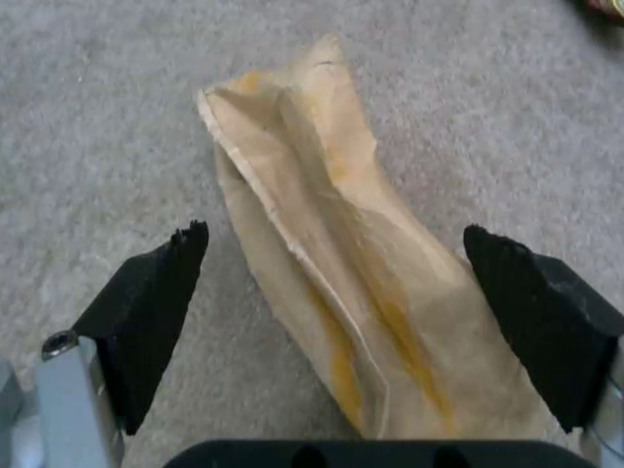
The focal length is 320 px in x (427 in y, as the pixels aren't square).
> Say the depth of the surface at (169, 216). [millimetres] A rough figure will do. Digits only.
163
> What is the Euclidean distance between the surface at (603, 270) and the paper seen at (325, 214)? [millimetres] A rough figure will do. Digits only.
185
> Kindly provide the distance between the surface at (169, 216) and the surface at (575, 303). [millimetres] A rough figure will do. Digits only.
165
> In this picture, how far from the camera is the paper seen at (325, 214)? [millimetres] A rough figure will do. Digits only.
124
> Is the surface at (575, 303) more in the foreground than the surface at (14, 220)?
yes
